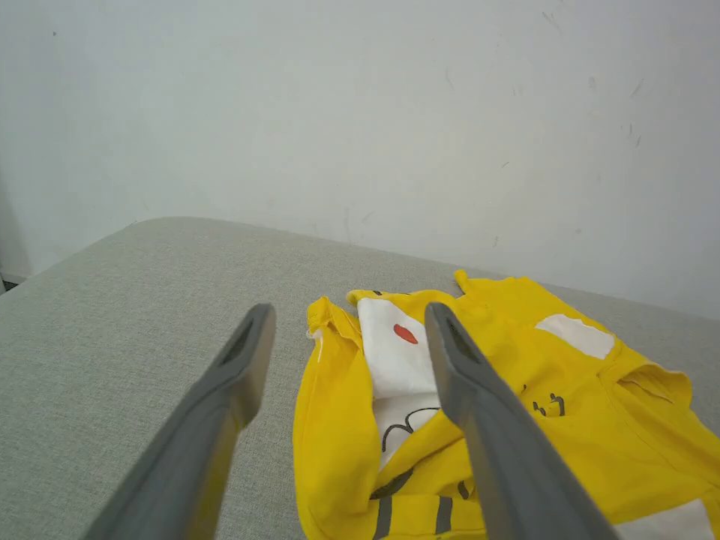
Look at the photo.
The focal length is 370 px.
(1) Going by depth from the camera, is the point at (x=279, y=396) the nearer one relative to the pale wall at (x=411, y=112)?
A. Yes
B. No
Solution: A
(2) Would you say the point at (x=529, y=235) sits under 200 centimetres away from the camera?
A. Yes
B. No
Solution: A
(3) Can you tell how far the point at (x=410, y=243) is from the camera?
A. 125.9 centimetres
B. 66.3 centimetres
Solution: B
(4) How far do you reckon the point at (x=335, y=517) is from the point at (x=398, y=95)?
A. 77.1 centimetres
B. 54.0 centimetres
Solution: B
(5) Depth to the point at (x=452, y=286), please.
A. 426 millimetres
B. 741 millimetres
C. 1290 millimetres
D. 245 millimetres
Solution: A
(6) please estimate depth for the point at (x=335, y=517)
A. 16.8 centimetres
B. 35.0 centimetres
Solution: A
